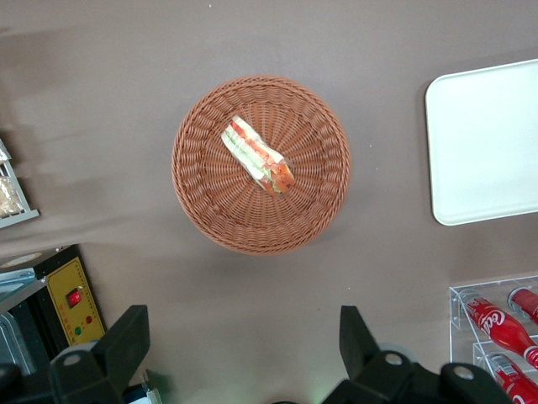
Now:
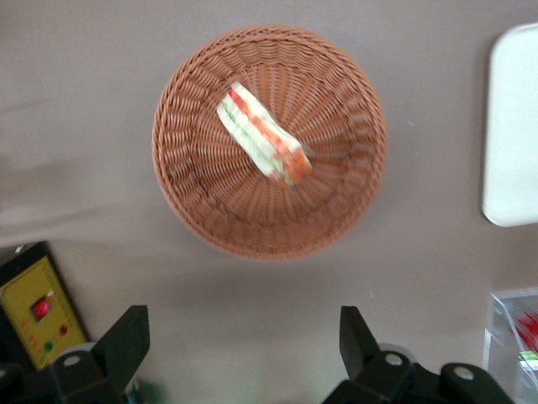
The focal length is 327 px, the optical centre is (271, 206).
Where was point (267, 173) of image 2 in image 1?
[259, 179]
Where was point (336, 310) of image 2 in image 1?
[321, 303]
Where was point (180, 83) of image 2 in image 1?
[194, 116]
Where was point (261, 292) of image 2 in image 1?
[256, 287]
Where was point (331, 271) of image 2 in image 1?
[314, 267]
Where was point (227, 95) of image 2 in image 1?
[229, 125]
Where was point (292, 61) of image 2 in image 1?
[277, 100]
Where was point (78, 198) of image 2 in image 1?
[108, 207]
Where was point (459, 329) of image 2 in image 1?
[425, 318]
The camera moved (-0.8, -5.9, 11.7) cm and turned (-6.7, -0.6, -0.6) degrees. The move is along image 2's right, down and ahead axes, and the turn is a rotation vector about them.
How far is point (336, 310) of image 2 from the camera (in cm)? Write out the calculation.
Match in image 1: (321, 303)
Lens distortion: small
Without the rotation = (321, 303) rotated by (6.7, 0.6, 0.6) degrees = (322, 263)
Parallax in y = 263 - 310 = -47 px
Pixels from centre = 263 - 206 = 57 px
Depth = (focal length * move down - pixels from centre * move ahead) / parallax = (327 * (-5.9) - 57 * 11.7) / (-47) = (-1929.3 - 666.9) / (-47) = -2596.2 / (-47) = 55.2 cm
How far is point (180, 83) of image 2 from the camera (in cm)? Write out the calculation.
Match in image 1: (194, 116)
Lens distortion: small
Without the rotation = (194, 116) rotated by (6.7, 0.6, 0.6) degrees = (196, 73)
Parallax in x = 196 - 180 = 16 px
Pixels from centre = 196 - 271 = -75 px
Depth = (focal length * move right - pixels from centre * move ahead) / parallax = (327 * (-0.8) - (-75) * 11.7) / 16 = (-261.6 - (-877.5)) / 16 = 615.9 / 16 = 38.5 cm
